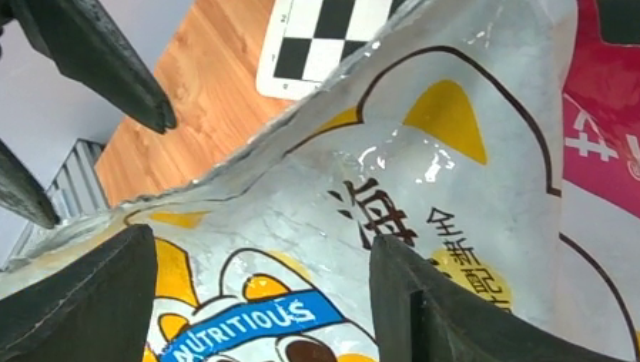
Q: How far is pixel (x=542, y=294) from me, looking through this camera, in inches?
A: Close to 6.3 in.
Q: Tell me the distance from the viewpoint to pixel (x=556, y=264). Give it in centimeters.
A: Pixel (x=556, y=264) sits about 16.0 cm away.
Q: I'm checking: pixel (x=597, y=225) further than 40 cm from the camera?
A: no
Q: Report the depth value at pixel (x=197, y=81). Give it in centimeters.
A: About 62.7 cm.
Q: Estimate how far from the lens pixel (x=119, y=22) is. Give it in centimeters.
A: 68.3 cm or so.
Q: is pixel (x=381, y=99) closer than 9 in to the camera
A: yes
